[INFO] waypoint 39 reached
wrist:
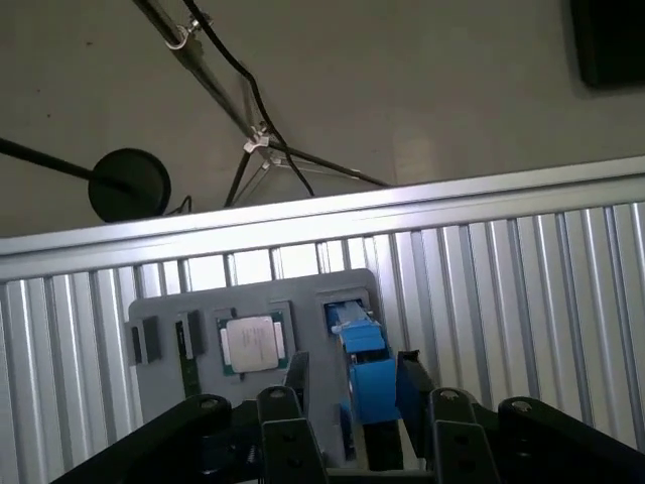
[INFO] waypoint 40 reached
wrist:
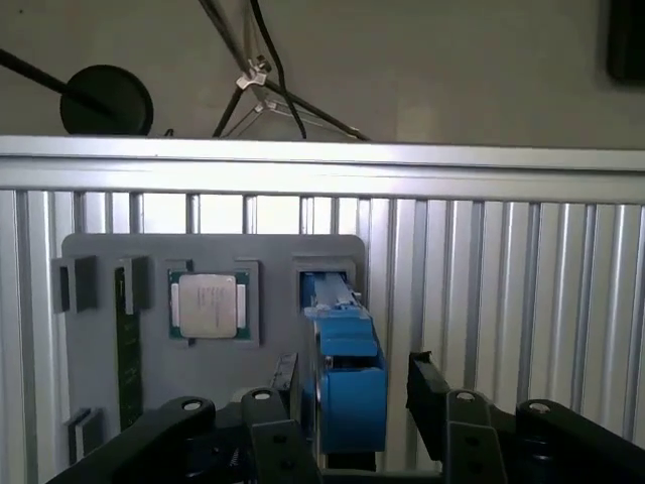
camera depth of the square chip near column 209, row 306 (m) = 0.259
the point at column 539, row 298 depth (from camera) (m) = 0.284
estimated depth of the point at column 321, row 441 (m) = 0.124
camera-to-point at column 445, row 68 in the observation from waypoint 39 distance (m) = 1.167
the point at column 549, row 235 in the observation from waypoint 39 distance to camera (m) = 0.331
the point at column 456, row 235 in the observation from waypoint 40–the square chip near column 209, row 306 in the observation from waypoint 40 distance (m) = 0.175
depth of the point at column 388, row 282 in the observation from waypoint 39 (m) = 0.333
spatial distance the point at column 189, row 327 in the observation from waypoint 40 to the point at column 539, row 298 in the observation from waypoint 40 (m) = 0.244
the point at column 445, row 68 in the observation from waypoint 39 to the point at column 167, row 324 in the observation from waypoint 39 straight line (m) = 1.140
